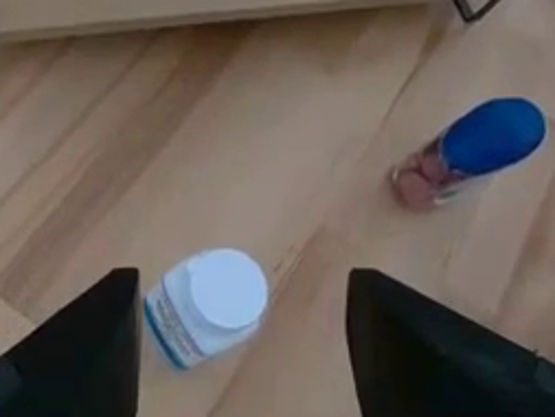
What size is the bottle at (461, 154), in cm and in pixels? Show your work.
True size ≈ 10.2 cm
Opposite edges: (396, 191), (538, 111)
Size in the image = √((538 - 396)² + (191 - 111)²) = 163 px
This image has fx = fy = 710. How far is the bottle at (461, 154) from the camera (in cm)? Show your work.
Distance = focal length × true size / size in the image = 710 × 10.2 / 163 = 44.4 cm
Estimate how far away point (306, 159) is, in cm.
47.8
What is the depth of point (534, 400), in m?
0.065
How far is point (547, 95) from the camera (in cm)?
57.3
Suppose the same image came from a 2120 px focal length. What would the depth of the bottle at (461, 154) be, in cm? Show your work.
Distance = focal length × true size / size in the image = 2120 × 10.2 / 163 = 132.7 cm
